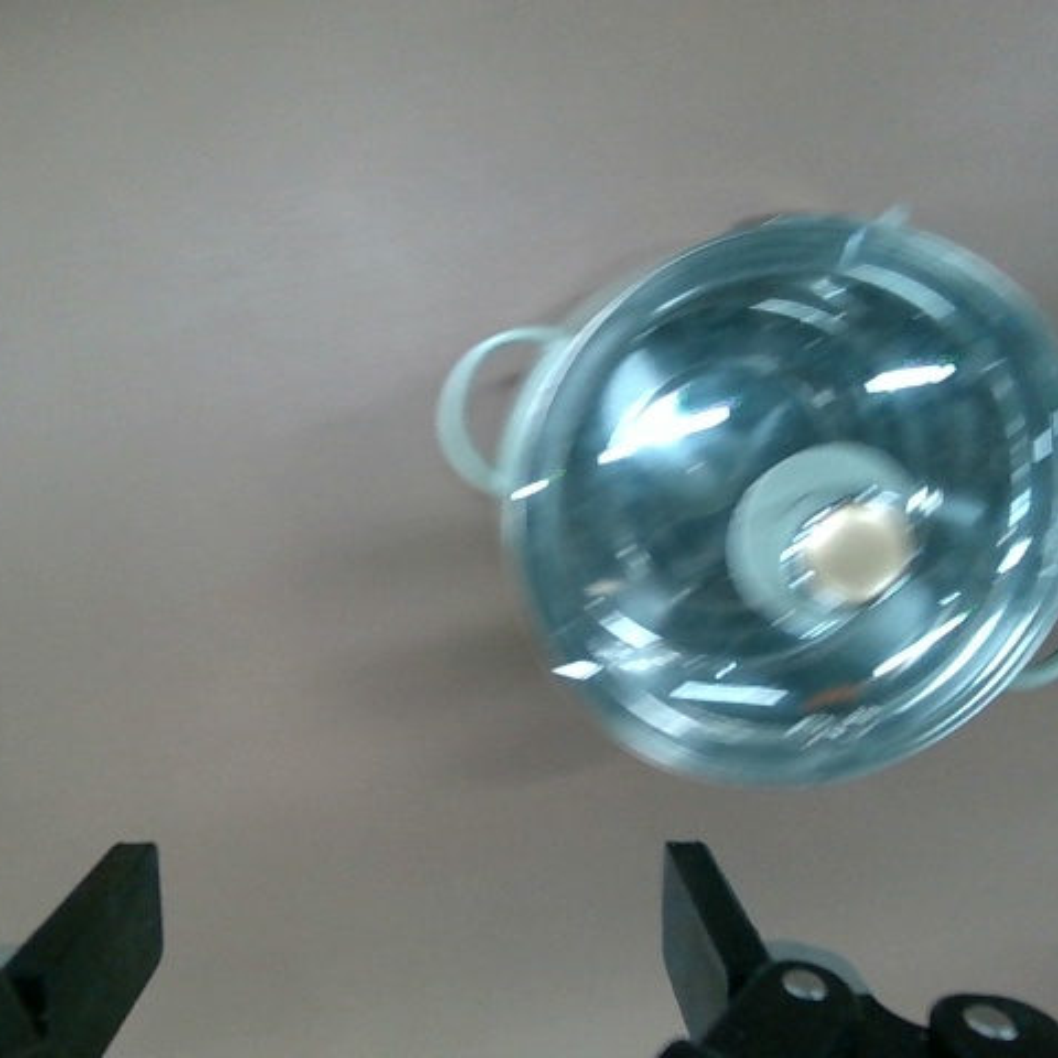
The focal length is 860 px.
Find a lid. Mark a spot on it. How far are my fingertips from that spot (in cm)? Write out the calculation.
Where the fingertips would meet: at (414, 861), depth ~ 16.4 cm
Lid: at (801, 501), depth ~ 32.2 cm
Forward = object depth - fingertip depth = 32.2 - 16.4 = 15.8 cm
Right of the fingertips ~ 13.6 cm
Down from the fingertips ~ -7.6 cm
Distance = sqrt(forward**2 + right**2 + down**2) = sqrt(15.8**2 + 13.6**2 + (-7.6)**2) = 22.2 cm
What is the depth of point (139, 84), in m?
0.454
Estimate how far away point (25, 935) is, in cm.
55.7
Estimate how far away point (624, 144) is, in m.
0.455
